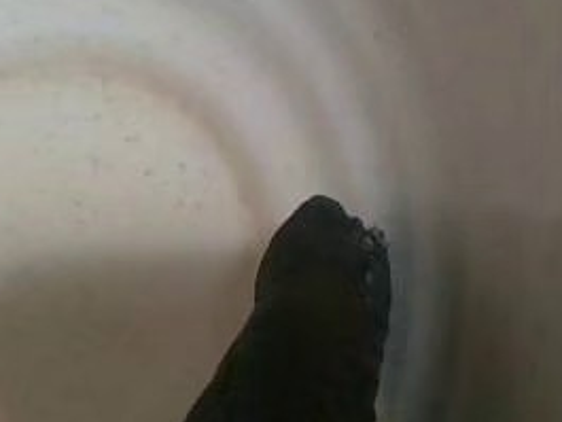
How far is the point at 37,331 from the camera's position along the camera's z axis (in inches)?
4.80

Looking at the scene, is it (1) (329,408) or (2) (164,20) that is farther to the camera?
(2) (164,20)

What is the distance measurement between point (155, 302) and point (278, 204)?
0.021 metres

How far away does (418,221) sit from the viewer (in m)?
0.100

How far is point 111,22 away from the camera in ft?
0.406

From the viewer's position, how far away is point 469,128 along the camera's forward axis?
0.088 metres

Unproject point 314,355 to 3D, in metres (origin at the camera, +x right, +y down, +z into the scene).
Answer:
(0.003, 0.012, 0.072)

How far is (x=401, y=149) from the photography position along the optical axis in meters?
0.102

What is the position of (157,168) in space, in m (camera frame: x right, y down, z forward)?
(-0.017, -0.006, 0.122)

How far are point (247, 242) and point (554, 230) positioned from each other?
0.058 metres

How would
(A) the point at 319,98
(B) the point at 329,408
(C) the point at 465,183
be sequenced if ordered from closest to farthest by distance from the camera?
(B) the point at 329,408, (C) the point at 465,183, (A) the point at 319,98

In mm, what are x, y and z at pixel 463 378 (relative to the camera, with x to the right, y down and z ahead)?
(20, 18, 90)

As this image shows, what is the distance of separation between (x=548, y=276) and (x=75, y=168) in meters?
0.077

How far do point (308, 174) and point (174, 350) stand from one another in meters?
0.029

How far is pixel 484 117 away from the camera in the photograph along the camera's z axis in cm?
8.4

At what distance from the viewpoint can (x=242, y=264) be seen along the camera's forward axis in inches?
4.62

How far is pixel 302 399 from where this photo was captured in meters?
0.068

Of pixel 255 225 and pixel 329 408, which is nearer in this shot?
pixel 329 408

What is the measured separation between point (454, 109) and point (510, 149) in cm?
1.4

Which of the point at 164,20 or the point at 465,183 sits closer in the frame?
the point at 465,183

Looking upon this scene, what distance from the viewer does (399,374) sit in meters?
0.101

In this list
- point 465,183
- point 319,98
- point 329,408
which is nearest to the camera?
point 329,408
